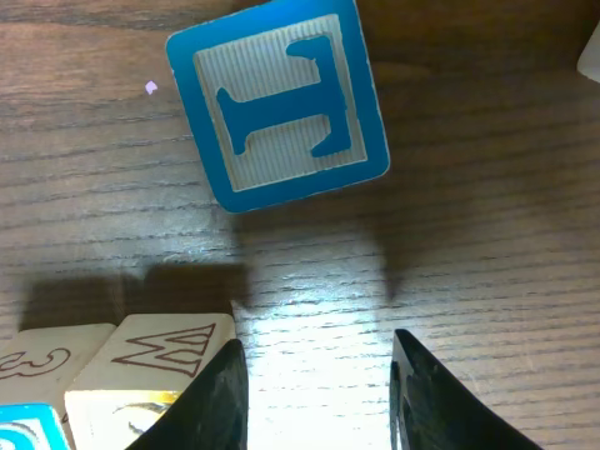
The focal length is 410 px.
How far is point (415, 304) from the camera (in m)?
0.108
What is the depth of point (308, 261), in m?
0.104
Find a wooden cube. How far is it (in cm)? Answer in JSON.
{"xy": [28, 374], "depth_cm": 9.2}
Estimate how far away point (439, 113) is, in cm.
9.3
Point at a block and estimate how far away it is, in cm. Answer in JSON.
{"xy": [271, 68], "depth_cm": 6.2}
